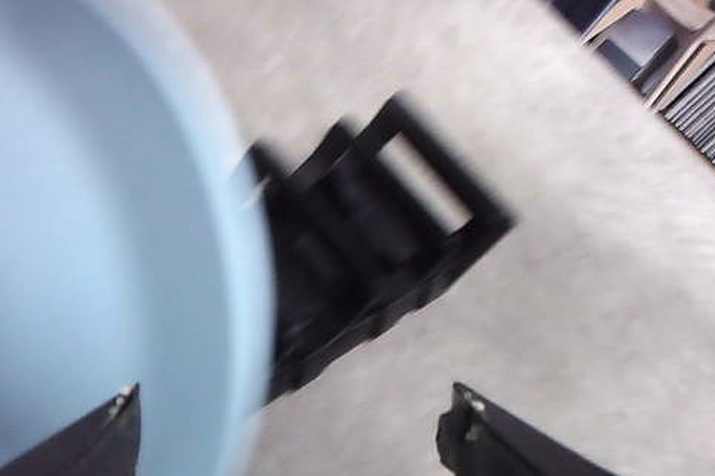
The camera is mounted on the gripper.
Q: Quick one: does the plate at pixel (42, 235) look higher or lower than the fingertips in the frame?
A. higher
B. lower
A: A. higher
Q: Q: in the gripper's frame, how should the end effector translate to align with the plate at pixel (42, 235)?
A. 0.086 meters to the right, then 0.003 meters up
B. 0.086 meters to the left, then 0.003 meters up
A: B. 0.086 meters to the left, then 0.003 meters up
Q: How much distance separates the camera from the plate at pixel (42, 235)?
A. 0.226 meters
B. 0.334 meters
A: A. 0.226 meters
